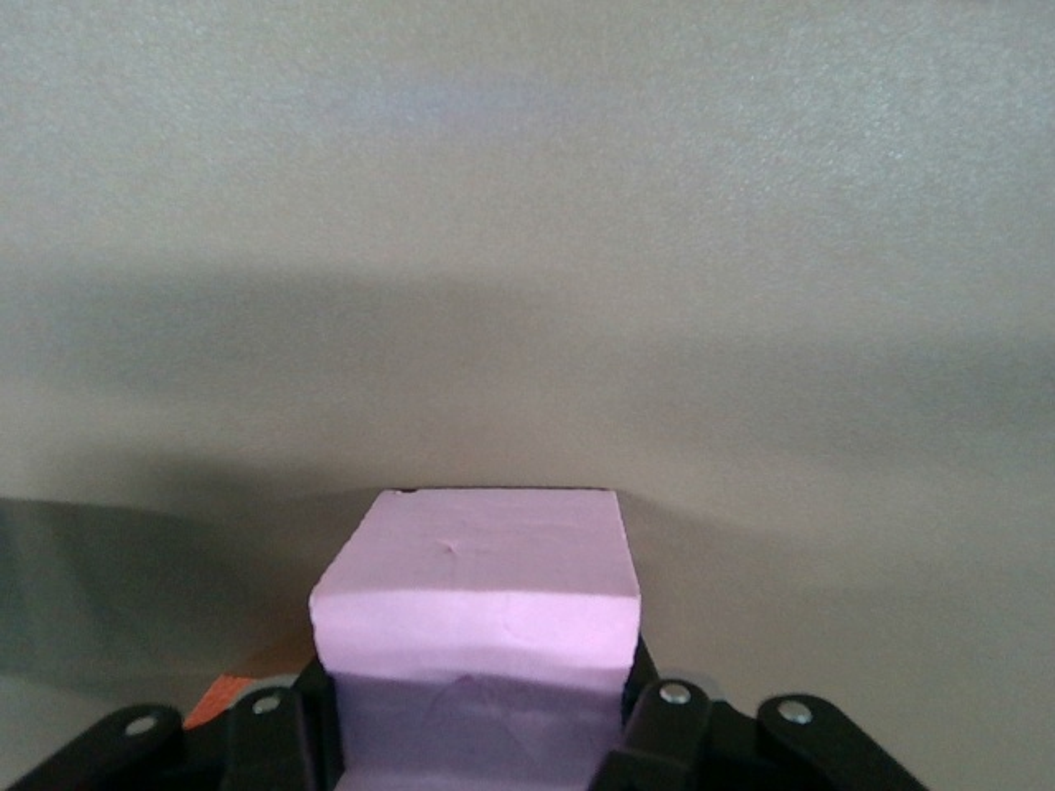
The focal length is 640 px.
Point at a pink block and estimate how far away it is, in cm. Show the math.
Pixel: (478, 610)
Endpoints: (315, 640), (635, 640)
Size in pixels = 635 - 315 = 320 px
Real size ~ 5.8 cm
Depth = focal length * real size / size in pixels = 640 * 5.8 / 320 = 11.6 cm
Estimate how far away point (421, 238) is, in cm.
16.0
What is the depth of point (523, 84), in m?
0.149
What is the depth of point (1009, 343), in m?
0.159
